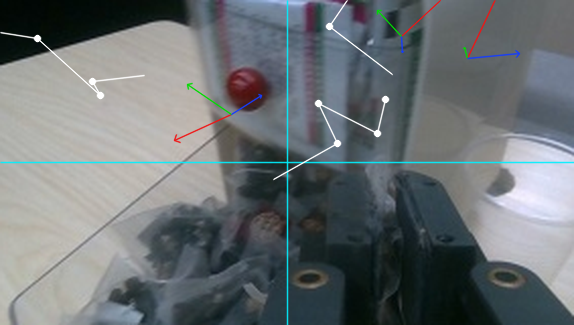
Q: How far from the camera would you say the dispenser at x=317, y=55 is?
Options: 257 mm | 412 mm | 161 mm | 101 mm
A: 161 mm
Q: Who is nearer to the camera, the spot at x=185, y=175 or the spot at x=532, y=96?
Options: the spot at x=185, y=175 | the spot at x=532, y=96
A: the spot at x=185, y=175
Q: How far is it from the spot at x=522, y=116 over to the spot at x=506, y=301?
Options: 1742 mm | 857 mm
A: 1742 mm
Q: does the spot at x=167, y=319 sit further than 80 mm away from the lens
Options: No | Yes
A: Yes
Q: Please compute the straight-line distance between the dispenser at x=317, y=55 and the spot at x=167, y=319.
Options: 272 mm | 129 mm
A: 129 mm
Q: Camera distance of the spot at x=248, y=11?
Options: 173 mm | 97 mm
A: 173 mm
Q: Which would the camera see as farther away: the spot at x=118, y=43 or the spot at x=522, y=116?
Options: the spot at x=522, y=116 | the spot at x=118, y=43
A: the spot at x=522, y=116
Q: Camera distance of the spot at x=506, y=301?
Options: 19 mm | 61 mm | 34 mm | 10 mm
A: 61 mm
